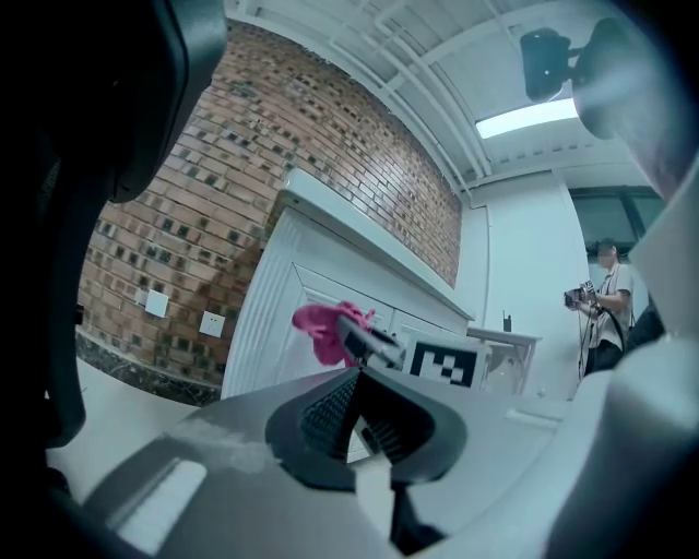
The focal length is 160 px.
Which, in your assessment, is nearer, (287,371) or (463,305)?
(287,371)

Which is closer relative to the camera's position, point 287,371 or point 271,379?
point 271,379

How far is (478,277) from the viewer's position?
152.5 centimetres

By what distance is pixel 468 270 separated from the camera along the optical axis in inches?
64.65

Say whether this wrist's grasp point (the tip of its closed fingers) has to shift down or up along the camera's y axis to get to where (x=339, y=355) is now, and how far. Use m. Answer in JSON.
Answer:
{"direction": "down", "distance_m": 0.054}

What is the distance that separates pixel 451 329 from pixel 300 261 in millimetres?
689

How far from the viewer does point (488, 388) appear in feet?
2.523

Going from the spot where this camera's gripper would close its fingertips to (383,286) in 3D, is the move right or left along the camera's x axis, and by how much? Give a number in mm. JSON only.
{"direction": "right", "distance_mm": 66}

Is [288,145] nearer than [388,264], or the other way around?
[388,264]

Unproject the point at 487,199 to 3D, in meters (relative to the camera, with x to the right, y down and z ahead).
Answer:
(1.753, -1.095, 1.682)

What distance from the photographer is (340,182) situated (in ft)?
2.832

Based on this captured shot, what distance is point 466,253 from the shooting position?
171.3 centimetres

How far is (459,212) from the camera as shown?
6.179ft

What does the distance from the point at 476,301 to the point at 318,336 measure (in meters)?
1.804

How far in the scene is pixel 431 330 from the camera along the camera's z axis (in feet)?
1.815

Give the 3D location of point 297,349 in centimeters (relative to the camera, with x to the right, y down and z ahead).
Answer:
(-10.5, 12.6, 28.5)

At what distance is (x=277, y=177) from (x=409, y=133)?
151.9 centimetres

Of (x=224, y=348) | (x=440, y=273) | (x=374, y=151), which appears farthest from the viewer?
(x=440, y=273)

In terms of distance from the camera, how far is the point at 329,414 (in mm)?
70

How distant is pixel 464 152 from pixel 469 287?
1628 mm

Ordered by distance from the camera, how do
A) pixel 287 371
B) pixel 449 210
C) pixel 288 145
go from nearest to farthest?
pixel 287 371, pixel 288 145, pixel 449 210

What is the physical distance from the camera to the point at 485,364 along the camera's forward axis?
0.100 m

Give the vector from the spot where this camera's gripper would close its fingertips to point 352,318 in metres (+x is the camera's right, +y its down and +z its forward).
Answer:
(-0.011, -0.003, 0.119)

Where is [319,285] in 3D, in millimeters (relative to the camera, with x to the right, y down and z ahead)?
(-66, 6, 308)

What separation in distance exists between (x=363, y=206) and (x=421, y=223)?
631 millimetres

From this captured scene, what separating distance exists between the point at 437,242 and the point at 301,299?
1.547m

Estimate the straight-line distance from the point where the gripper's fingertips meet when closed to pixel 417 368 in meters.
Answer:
0.053
